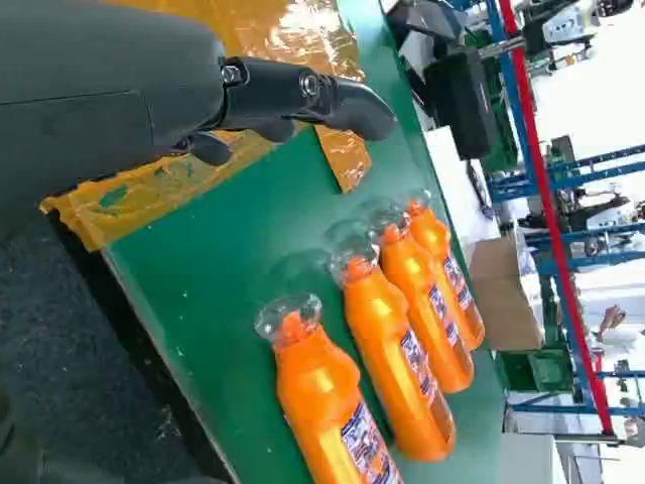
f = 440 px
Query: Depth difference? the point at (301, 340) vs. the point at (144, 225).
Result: 0.083 m.
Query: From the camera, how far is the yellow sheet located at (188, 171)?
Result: 0.355 m.
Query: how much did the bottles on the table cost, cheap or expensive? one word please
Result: unknown
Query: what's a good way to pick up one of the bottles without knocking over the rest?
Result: grip one gently around its middle, lift slowly
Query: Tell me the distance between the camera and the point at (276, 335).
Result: 0.389 m.
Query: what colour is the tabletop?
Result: green
